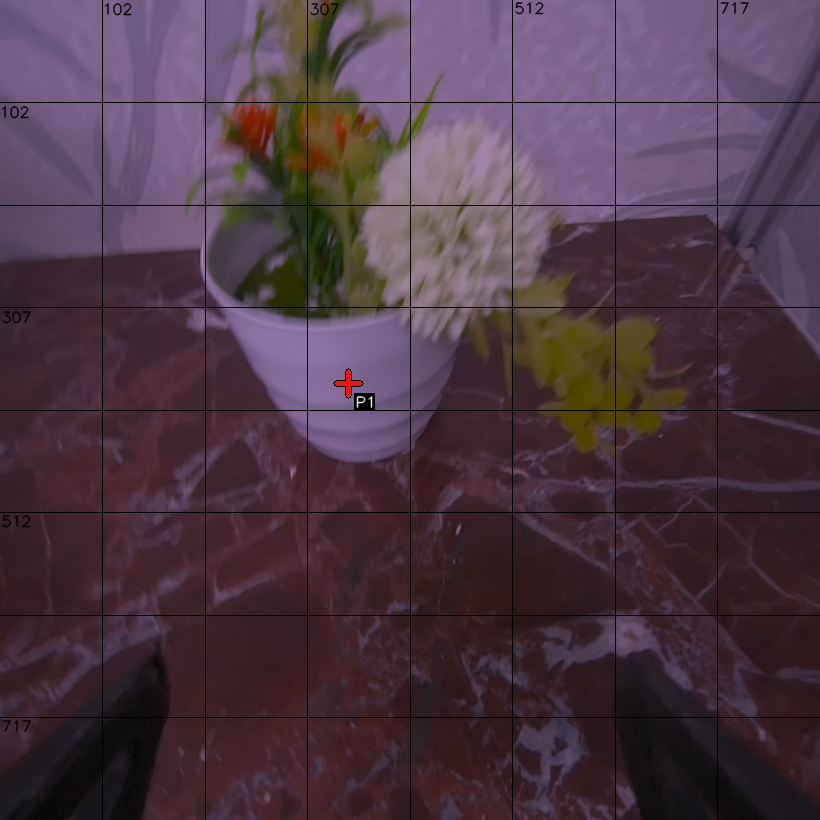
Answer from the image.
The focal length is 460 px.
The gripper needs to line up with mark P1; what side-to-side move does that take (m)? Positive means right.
-0.013
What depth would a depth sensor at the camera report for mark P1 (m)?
0.203
